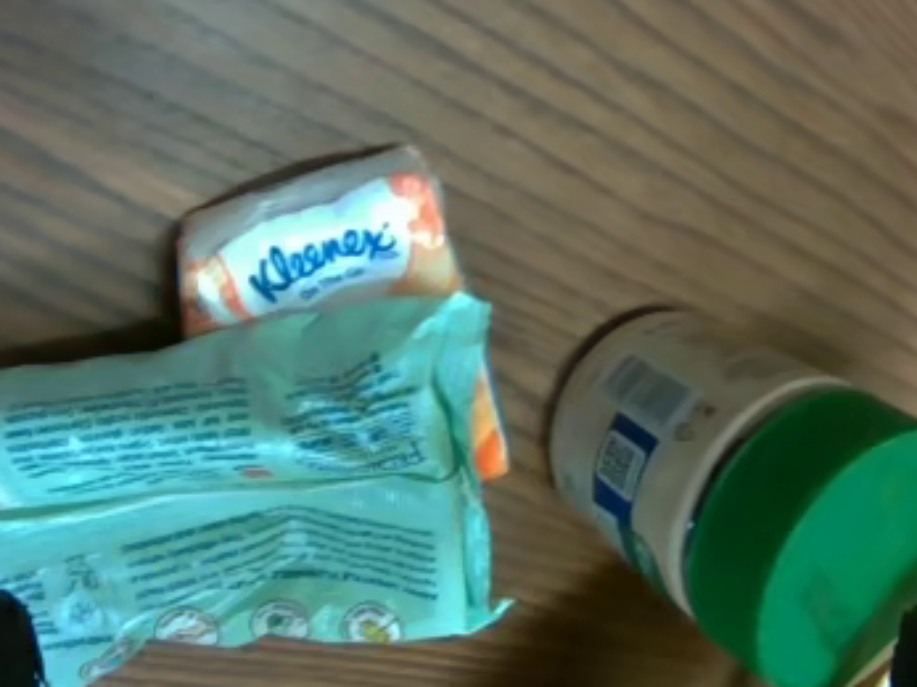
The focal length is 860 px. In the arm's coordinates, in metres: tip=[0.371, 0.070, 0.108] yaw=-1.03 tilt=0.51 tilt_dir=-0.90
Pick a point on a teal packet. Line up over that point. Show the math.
Teal packet: at (212, 490)
Where the gripper would land: (301, 407)
Offset right in the picture ≈ -0.015 m
Offset up in the picture ≈ -0.017 m
Picture right, in the arm's axes = (cos(yaw), sin(yaw)) = (cos(-1.03), sin(-1.03)) = (0.515, -0.857)
Picture up, in the arm's axes = (-sin(yaw), cos(yaw)) = (0.857, 0.515)
Move = offset right × picture right + offset up × picture up = -0.015 × (0.515, -0.857) + (-0.017) × (0.857, 0.515) = (-0.022, 0.004) m
Target = tip + move = (0.371, 0.070) + (-0.022, 0.004) = (0.349, 0.074) m
Length of the move = √((-0.022)² + 0.004²) = 0.022 m
Lined up already (within 0.02 m)? 0.022 ≥ 0.02, so no
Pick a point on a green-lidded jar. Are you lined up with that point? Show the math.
Green-lidded jar: at (775, 492)
Where the gripper would land: (301, 407)
Offset right in the picture ≈ 0.086 m
Offset up in the picture ≈ -0.026 m
Picture right, in the arm's axes = (cos(yaw), sin(yaw)) = (cos(-1.03), sin(-1.03)) = (0.515, -0.857)
Picture up, in the arm's axes = (-sin(yaw), cos(yaw)) = (0.857, 0.515)
Move = offset right × picture right + offset up × picture up = 0.086 × (0.515, -0.857) + (-0.026) × (0.857, 0.515) = (0.022, -0.087) m
Target = tip + move = (0.371, 0.070) + (0.022, -0.087) = (0.393, -0.017) m
Length of the move = √(0.022² + (-0.087)²) = 0.090 m
Lined up (within 0.02 m)? 0.090 ≥ 0.02, so no
